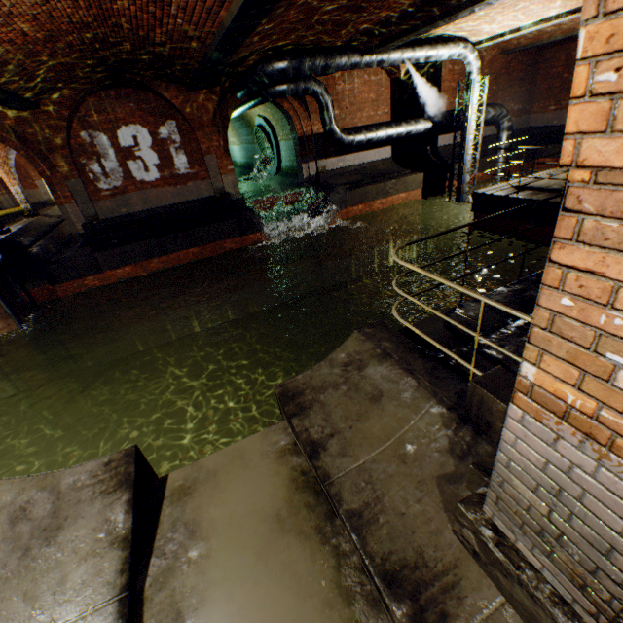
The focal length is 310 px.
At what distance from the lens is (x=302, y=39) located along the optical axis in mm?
8656

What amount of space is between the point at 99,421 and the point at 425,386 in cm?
1200

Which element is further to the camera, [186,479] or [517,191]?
[517,191]

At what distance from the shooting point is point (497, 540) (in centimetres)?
191

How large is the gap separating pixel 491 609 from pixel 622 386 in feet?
5.98

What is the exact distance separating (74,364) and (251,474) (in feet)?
40.9

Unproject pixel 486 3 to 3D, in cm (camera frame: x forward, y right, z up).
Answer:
(625, 351, 618)

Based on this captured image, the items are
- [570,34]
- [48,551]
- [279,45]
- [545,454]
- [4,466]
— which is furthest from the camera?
[570,34]

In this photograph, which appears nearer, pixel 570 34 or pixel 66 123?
pixel 66 123

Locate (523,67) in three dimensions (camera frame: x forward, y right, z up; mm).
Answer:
(17578, 11948, 13760)

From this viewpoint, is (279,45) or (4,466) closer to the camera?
(279,45)

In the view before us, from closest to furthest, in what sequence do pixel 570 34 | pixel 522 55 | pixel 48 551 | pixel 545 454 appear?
pixel 545 454, pixel 48 551, pixel 570 34, pixel 522 55

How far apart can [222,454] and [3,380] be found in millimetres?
12621

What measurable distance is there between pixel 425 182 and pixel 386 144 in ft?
9.76

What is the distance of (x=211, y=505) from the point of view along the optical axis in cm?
305

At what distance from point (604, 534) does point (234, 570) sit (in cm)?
244

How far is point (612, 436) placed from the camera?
3.81 ft

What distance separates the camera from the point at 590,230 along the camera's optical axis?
1.01 m

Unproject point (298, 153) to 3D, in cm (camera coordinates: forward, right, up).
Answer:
(1470, -62, 746)

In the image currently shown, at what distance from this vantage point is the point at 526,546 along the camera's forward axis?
1.79 metres

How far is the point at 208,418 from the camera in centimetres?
1073

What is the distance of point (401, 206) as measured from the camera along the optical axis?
15.4 meters

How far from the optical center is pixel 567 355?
1.22m
